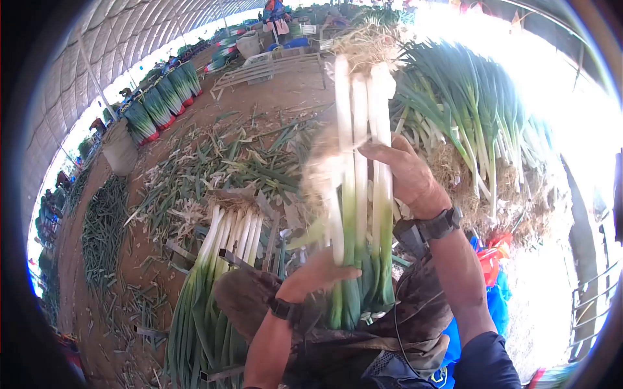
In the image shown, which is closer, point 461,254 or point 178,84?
point 461,254

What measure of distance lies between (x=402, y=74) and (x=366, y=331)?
48.23 inches

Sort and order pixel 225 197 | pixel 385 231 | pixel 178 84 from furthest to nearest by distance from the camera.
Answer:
pixel 178 84
pixel 225 197
pixel 385 231

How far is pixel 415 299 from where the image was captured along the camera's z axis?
39.9 centimetres

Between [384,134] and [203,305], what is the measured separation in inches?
30.06

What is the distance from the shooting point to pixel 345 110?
0.26 meters

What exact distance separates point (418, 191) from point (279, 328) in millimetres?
334

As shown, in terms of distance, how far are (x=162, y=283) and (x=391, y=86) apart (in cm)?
146.0

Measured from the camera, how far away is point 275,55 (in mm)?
2510

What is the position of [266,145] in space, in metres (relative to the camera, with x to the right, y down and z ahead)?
(-0.442, -0.388, 1.407)

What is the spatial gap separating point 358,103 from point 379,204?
15.8cm

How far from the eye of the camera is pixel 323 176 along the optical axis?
0.764ft

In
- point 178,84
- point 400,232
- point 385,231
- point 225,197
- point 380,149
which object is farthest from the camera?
point 178,84

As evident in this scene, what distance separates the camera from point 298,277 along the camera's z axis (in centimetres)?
33.1

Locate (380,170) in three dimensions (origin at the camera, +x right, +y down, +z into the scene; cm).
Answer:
(8.0, -3.9, 27.8)

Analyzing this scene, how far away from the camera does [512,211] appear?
0.61m

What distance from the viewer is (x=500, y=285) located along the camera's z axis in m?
0.64

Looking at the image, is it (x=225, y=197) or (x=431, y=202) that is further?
(x=225, y=197)

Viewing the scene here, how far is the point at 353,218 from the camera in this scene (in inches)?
12.99

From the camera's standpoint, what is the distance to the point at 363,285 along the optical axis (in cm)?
40.9

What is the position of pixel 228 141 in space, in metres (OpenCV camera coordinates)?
(-0.809, -0.470, 1.487)

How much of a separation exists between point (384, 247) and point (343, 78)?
0.29 meters

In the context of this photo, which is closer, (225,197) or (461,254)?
(461,254)
